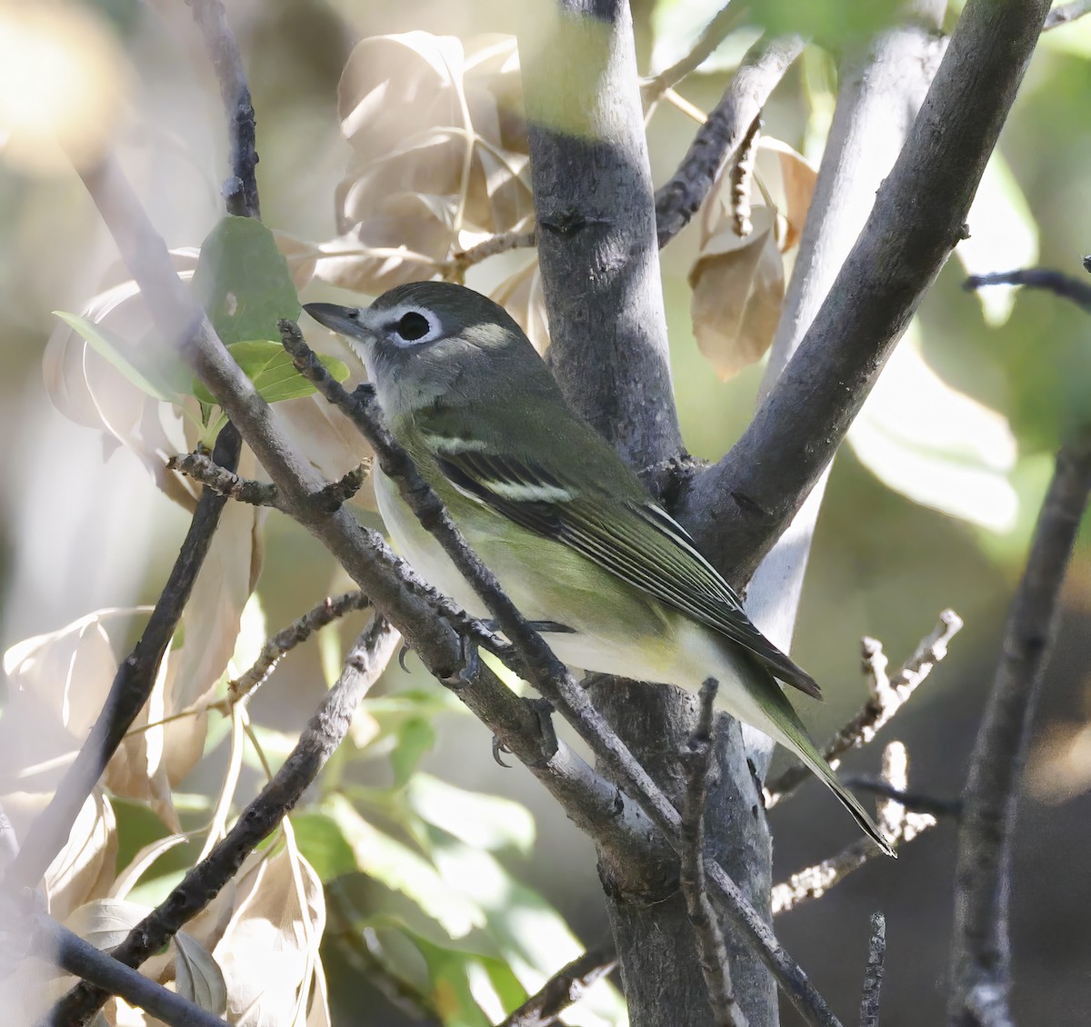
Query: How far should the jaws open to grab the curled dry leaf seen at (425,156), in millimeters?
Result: About 35 millimeters
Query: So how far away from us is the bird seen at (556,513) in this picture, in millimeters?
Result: About 248 millimeters
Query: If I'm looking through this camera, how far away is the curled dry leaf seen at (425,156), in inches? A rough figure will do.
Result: About 11 inches
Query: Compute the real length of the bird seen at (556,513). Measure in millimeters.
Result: About 122 millimeters
